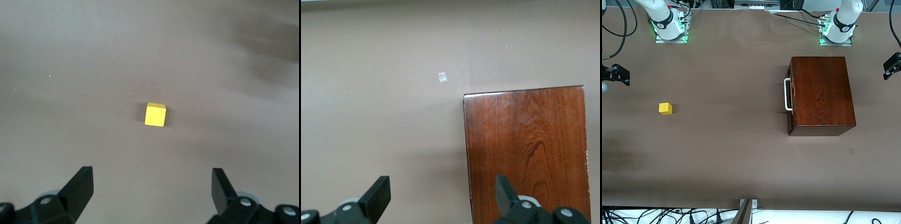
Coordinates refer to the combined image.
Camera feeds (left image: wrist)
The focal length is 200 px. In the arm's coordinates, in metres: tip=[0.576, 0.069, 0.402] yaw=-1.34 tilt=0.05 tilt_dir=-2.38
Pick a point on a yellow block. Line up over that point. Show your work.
Yellow block: at (155, 114)
Spot straight below the gripper: (158, 97)
Error right in the image: about -0.009 m
Error up in the image: about -0.038 m
Image right, in the arm's axes = (cos(yaw), sin(yaw)) = (cos(-1.34), sin(-1.34)) = (0.229, -0.973)
Image up, in the arm's axes = (-sin(yaw), cos(yaw)) = (0.973, 0.229)
Move = error right * image right + error up * image up = -0.009 * (0.229, -0.973) + (-0.038) * (0.973, 0.229) = (-0.039, 0.000) m
Goal = tip + move = (0.576, 0.069) + (-0.039, 0.000) = (0.537, 0.069) m
Length of the move = sqrt((-0.039)^2 + 0.000^2) = 0.039 m
Lined up before moving (within 0.02 m)? 0.039 >= 0.02, so no
